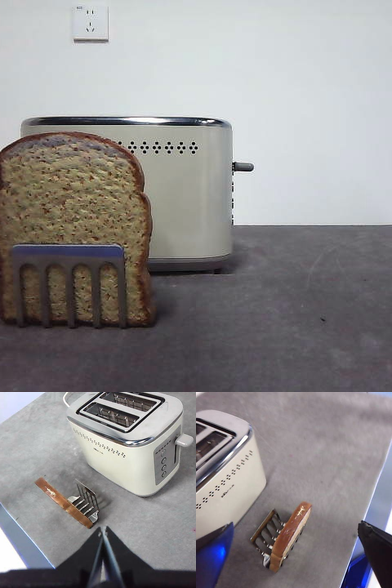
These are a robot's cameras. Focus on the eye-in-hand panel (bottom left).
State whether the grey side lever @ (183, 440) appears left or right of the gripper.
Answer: Hmm, right.
